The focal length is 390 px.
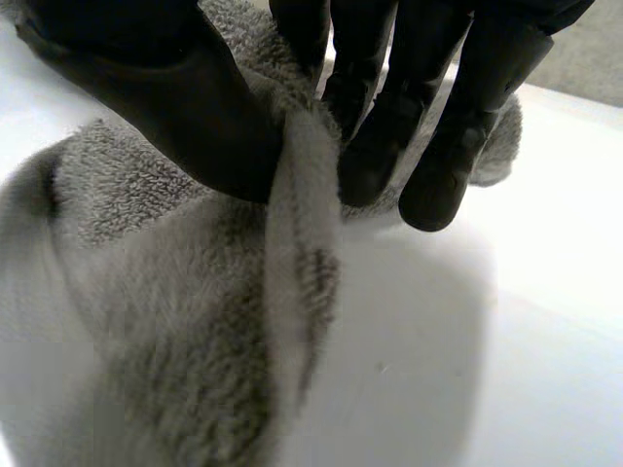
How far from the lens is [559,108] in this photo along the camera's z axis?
1.543 ft

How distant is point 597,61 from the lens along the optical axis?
1.706 ft

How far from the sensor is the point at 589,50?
1.703 ft

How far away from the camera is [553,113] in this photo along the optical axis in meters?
0.450

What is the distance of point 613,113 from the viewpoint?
498mm
